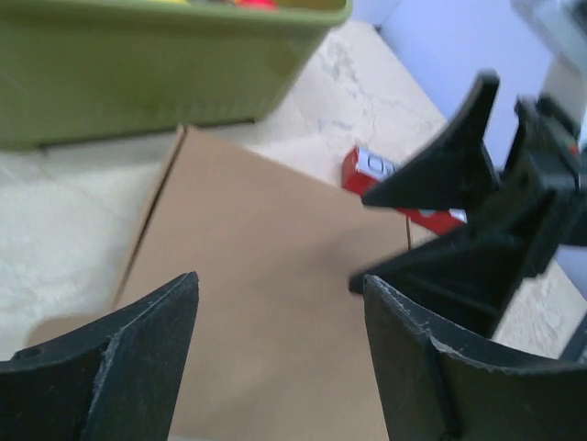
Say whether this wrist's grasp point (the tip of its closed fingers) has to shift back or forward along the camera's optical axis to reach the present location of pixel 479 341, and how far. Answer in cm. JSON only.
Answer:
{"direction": "back", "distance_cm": 6.7}

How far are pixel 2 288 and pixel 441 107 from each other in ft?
2.547

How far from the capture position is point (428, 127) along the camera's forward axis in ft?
2.173

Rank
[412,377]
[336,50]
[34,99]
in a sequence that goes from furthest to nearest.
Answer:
1. [336,50]
2. [34,99]
3. [412,377]

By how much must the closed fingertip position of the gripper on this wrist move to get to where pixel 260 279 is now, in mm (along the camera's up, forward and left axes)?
(-21, 139, 23)

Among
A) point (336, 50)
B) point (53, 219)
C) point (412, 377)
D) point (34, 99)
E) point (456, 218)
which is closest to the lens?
point (412, 377)

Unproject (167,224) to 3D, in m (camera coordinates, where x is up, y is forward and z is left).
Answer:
(-0.001, 0.270, 0.100)

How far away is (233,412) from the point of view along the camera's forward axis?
232 mm

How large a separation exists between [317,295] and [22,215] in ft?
0.820

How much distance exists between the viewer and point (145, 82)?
0.963 ft

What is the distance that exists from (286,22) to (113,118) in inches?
6.85

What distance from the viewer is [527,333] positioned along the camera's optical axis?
0.495m

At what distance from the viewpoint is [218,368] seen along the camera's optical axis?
0.241 m

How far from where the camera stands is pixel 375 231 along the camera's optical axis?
14.64 inches

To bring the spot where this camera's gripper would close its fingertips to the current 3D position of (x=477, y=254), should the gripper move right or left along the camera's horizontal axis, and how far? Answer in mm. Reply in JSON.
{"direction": "right", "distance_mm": 92}

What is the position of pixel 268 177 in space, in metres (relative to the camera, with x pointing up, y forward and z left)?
(0.043, 0.341, 0.030)

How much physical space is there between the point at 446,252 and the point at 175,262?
0.183 metres

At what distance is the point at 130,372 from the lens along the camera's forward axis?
87mm

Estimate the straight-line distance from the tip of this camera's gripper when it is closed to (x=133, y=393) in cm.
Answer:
7.1

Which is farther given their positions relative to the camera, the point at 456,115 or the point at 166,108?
the point at 166,108

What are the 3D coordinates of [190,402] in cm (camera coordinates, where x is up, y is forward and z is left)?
(-11.3, 22.4, 6.9)

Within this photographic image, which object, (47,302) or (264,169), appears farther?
(264,169)

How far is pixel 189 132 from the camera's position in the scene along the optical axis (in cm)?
32.3

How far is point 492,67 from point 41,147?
72.6 centimetres

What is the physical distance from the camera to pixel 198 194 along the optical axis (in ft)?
0.970

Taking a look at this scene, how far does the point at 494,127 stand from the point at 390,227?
45.3 centimetres

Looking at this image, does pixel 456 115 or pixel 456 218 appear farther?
pixel 456 218
